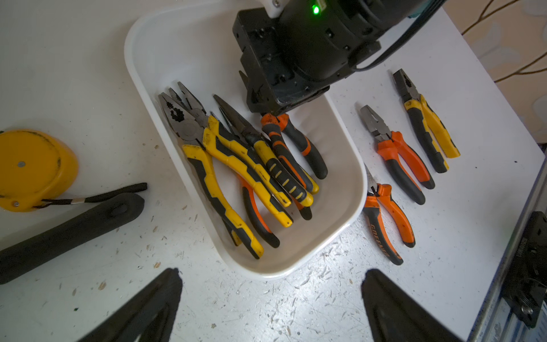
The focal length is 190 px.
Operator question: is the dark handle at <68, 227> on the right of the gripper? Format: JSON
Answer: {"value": false}
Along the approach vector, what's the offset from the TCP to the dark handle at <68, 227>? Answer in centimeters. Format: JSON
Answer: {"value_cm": 6.2}
